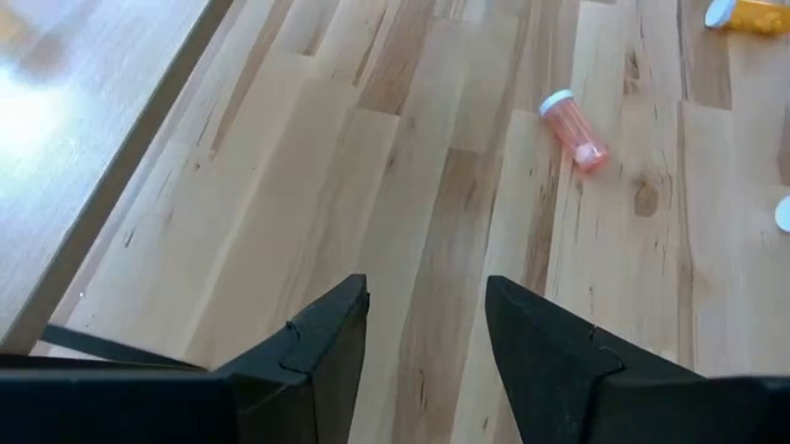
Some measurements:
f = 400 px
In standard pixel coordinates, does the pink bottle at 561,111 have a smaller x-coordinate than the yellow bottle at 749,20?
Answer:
Yes.
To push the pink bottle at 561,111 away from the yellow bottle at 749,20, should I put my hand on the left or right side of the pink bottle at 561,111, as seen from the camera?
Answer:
Right.
